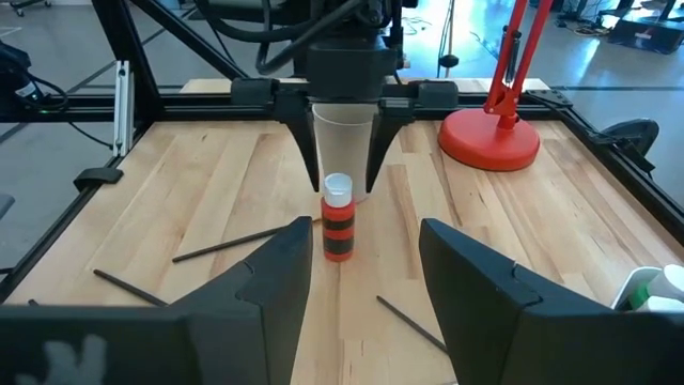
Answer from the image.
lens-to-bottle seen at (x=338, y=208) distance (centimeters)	32.4
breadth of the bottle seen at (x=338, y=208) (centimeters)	3.1
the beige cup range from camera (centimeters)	35.3
